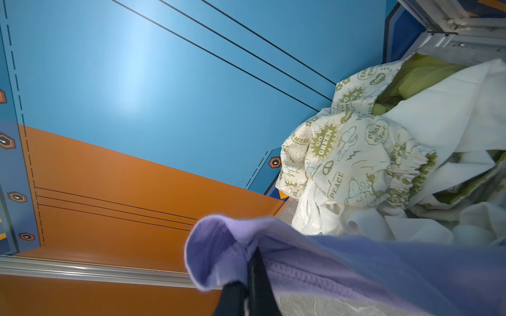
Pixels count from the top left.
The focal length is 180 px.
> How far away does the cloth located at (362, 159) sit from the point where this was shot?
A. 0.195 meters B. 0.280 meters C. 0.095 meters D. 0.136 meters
B
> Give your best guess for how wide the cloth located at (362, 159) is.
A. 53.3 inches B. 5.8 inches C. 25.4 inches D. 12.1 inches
B
